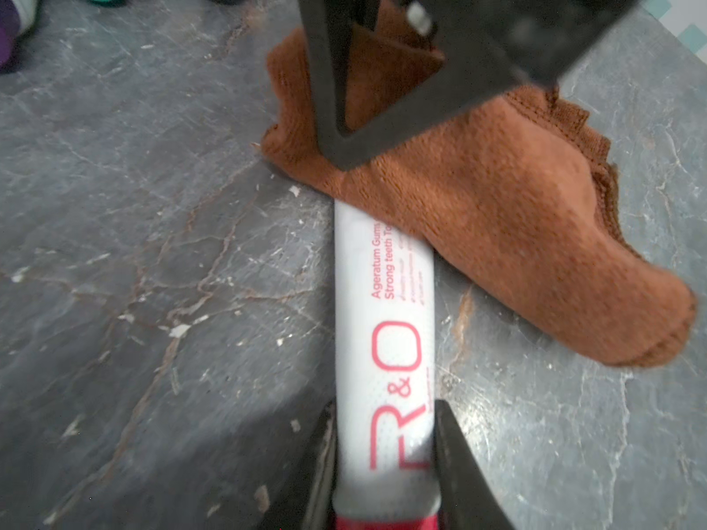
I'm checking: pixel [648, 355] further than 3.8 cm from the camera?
yes
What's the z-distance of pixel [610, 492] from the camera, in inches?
4.3 in
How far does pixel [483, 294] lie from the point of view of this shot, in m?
0.129 m
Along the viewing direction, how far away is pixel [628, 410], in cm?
12.2 cm
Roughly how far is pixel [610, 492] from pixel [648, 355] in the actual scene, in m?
0.058 m
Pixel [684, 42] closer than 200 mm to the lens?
no
